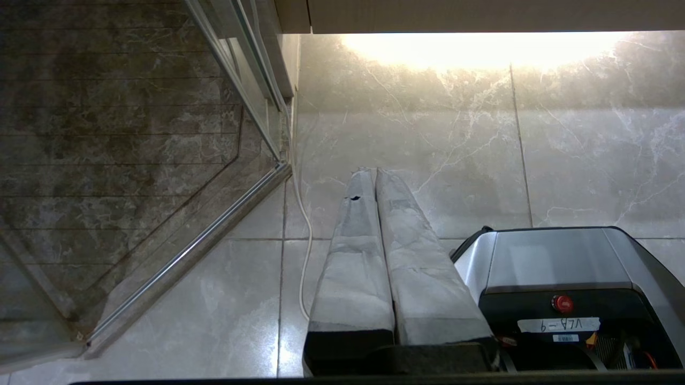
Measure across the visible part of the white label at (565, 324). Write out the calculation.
Actual size ≈ 12.8 cm
Edge pixels: (518, 326), (600, 324)
Size in pixels = sqrt((600 - 518)^2 + (326 - 324)^2) = 82 px
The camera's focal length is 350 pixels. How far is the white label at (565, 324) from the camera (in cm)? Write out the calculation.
Distance from the camera = focal length * actual size / size in pixels = 350 * 12.8 / 82 = 54.6 cm
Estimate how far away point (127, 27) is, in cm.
93.2
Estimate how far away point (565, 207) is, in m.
0.83
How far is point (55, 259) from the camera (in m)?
0.79
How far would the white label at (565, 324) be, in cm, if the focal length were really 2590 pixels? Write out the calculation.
Distance from the camera = focal length * actual size / size in pixels = 2590 * 12.8 / 82 = 404.3 cm
